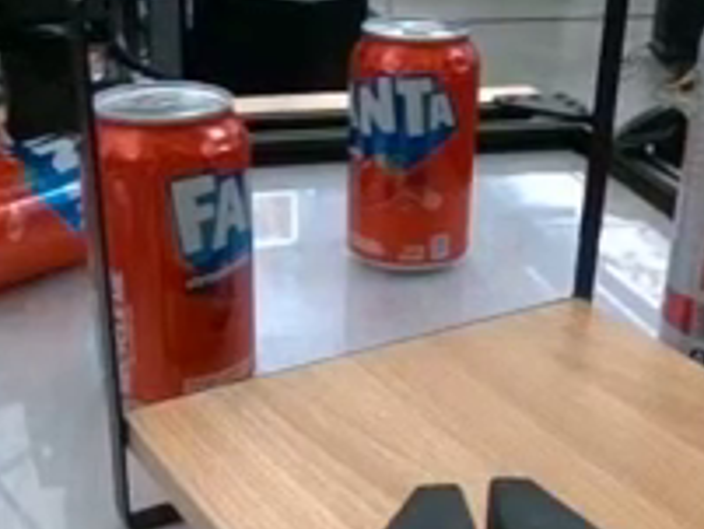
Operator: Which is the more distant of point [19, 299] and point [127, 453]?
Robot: Point [19, 299]
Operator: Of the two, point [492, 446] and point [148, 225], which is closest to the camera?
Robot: Point [492, 446]
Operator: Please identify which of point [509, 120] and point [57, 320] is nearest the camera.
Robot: Point [57, 320]
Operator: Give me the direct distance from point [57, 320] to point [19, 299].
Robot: 34 mm
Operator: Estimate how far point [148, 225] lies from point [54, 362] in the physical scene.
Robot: 115 mm
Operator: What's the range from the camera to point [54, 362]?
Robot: 510 mm
